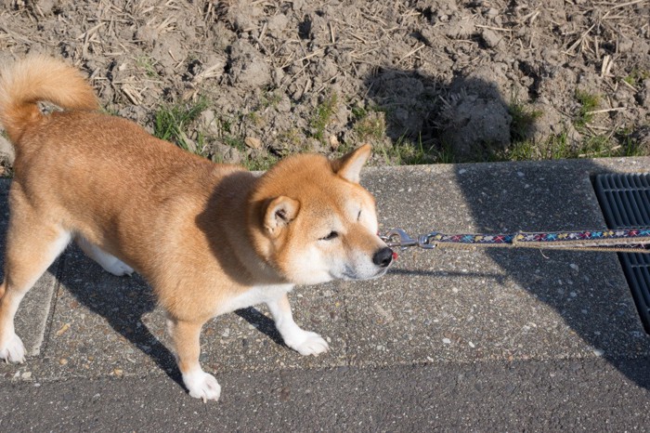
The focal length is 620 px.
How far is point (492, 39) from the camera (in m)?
4.93
